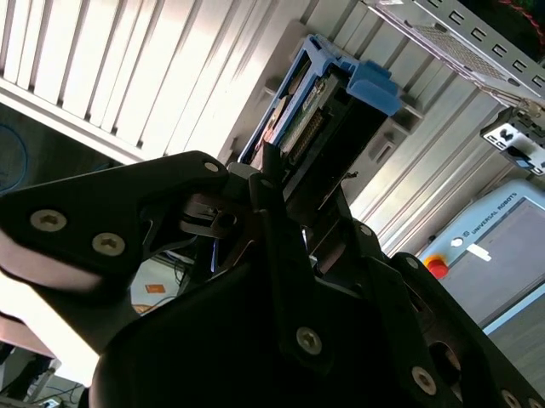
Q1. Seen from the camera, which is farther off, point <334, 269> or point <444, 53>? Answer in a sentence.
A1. My answer is point <444, 53>.

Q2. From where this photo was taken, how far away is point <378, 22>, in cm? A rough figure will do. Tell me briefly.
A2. Somewhere near 40 cm.

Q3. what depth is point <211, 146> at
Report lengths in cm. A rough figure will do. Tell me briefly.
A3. Approximately 49 cm.

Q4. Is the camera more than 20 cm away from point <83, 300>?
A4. No

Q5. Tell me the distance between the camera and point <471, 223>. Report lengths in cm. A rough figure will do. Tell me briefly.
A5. About 49 cm.

